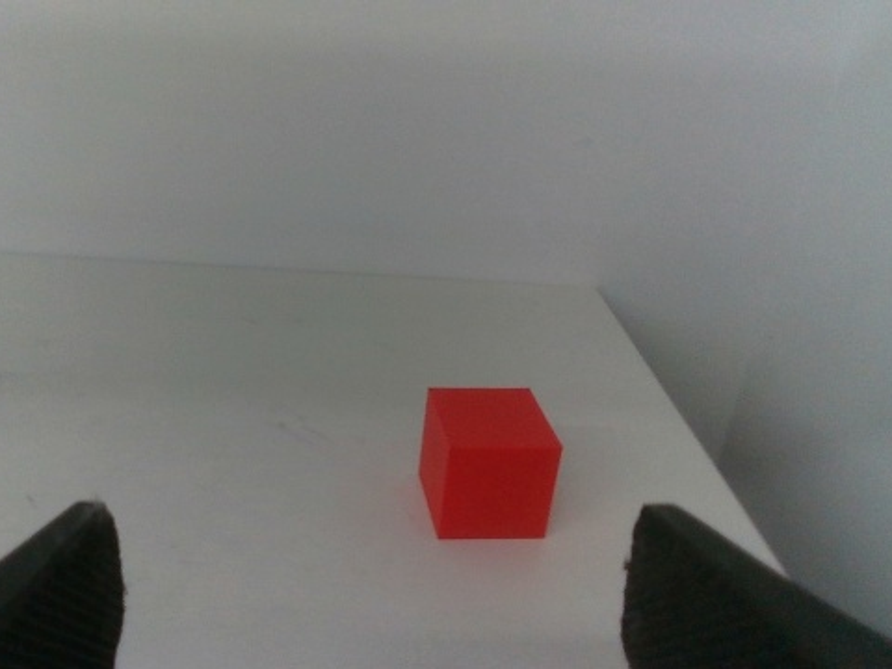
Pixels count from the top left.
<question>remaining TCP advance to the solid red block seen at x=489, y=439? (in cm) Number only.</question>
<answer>22.0</answer>
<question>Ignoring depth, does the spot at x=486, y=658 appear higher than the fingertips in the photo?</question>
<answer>no</answer>
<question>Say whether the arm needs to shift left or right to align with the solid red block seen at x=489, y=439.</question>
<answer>right</answer>
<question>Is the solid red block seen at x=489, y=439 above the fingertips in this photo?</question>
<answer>yes</answer>
